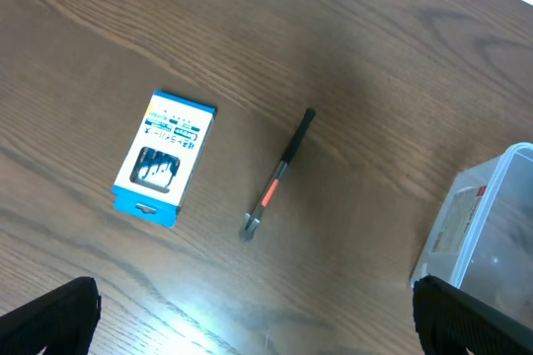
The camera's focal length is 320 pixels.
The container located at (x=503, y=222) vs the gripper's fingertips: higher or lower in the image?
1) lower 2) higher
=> 2) higher
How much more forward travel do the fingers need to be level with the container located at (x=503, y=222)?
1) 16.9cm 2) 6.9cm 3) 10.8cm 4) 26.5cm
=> 4) 26.5cm
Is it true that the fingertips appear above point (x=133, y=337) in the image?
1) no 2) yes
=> 2) yes
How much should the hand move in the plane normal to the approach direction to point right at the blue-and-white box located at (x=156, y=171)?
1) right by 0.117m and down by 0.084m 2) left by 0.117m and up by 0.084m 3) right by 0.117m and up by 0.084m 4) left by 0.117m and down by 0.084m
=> 4) left by 0.117m and down by 0.084m
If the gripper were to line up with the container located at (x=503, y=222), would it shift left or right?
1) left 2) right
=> 2) right
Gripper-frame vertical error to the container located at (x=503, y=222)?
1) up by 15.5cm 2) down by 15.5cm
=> 2) down by 15.5cm
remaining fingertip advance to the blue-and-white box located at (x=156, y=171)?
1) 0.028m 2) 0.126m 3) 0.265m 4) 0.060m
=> 3) 0.265m
